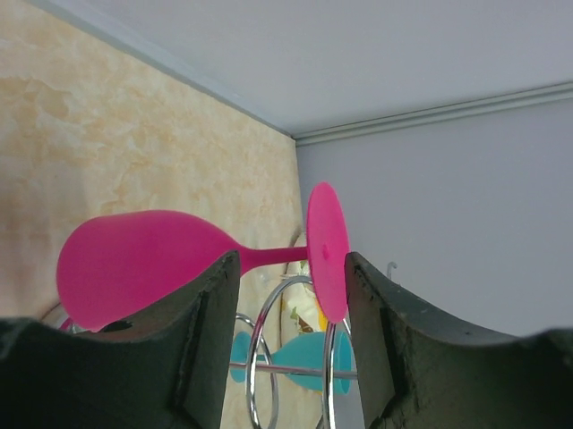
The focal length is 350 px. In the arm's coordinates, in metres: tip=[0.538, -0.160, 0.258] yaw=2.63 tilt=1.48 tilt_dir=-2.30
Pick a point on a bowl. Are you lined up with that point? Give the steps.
Bowl: at (134, 264)
Spot straight below the gripper: (93, 288)
Offset right in the picture ≈ 0.003 m
Offset up in the picture ≈ 0.012 m
Picture right, in the arm's axes = (cos(yaw), sin(yaw)) = (cos(2.63), sin(2.63)) = (-0.872, 0.490)
Picture up, in the arm's axes = (-sin(yaw), cos(yaw)) = (-0.490, -0.872)
Move = offset right × picture right + offset up × picture up = 0.003 × (-0.872, 0.490) + 0.012 × (-0.490, -0.872) = (-0.008, -0.009) m
New position = tip + move = (0.538, -0.160) + (-0.008, -0.009) = (0.530, -0.169) m
Distance to move = √((-0.008)² + (-0.009)²) = 0.012 m
Lined up (within 0.02 m)? 0.012 < 0.02, so yes
